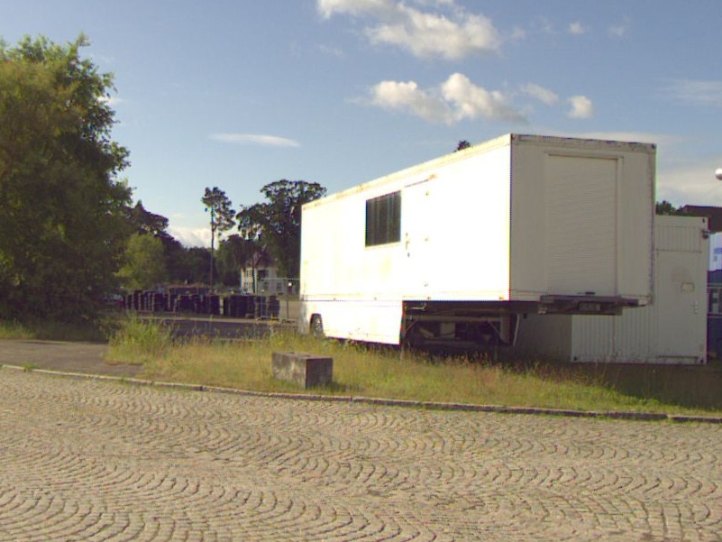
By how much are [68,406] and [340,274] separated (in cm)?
1062

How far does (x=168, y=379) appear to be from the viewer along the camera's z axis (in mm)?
13754

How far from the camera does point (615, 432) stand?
35.2ft

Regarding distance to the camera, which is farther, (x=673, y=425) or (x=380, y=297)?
(x=380, y=297)

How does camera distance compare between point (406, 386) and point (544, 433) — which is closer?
point (544, 433)

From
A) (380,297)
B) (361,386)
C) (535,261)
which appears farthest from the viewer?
(380,297)

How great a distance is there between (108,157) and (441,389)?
23532 mm

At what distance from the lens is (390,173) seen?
18.1m

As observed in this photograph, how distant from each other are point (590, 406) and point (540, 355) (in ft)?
14.9

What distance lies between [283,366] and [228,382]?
99 cm

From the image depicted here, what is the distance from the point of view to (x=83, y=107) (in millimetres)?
32809

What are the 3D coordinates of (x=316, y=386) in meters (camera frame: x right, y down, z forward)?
(-0.68, 1.63, 13.20)

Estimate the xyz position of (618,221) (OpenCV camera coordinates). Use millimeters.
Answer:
(3878, -743, 14847)

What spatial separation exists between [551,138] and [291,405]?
5.89 meters

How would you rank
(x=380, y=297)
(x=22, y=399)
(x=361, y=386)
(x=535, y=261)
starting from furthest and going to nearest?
(x=380, y=297), (x=535, y=261), (x=361, y=386), (x=22, y=399)

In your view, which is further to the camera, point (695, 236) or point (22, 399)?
point (695, 236)

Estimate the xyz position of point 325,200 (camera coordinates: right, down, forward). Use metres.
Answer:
(-0.90, -1.64, 21.61)

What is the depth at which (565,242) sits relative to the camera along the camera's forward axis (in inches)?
573

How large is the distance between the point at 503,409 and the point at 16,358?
8.68 m

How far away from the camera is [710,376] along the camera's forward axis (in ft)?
49.4

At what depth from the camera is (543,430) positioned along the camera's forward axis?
34.9ft

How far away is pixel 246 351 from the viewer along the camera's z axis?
17393 mm

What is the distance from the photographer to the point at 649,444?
1018 cm
